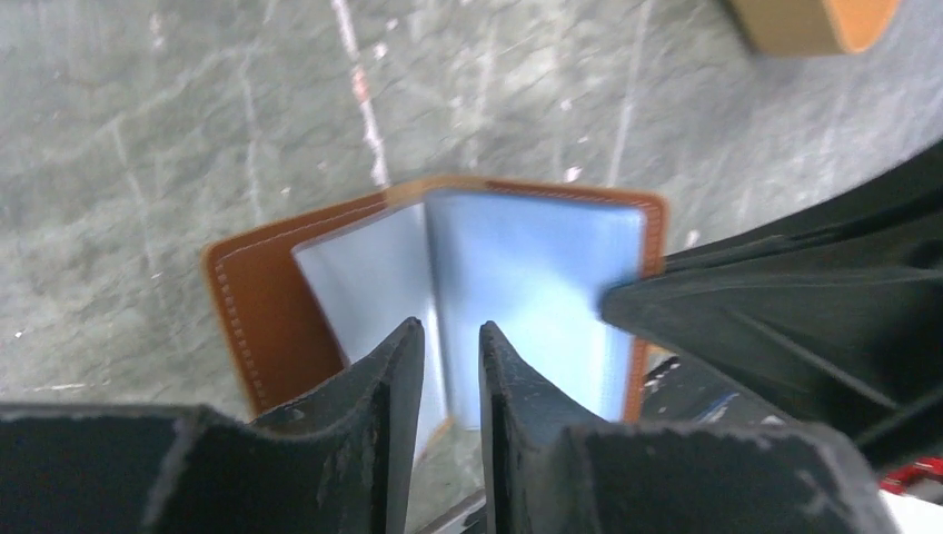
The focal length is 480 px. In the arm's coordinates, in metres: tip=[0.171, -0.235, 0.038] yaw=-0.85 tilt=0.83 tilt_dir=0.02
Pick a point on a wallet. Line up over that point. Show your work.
Wallet: pixel (456, 250)
Spot straight below the gripper: (408, 300)
Error right in the picture: about 0.014 m
Error up in the picture: about 0.018 m
Picture right, in the arm's axes = (cos(yaw), sin(yaw)) = (cos(-0.85), sin(-0.85)) = (0.660, -0.751)
Picture up, in the arm's axes = (-sin(yaw), cos(yaw)) = (0.751, 0.660)
Move = error right * picture right + error up * picture up = 0.014 * (0.660, -0.751) + 0.018 * (0.751, 0.660) = (0.023, 0.001) m
Target = tip + move = (0.171, -0.235) + (0.023, 0.001) = (0.194, -0.234) m
Length of the move = sqrt(0.023^2 + 0.001^2) = 0.023 m
Lined up already (within 0.02 m)? 0.023 >= 0.02, so no
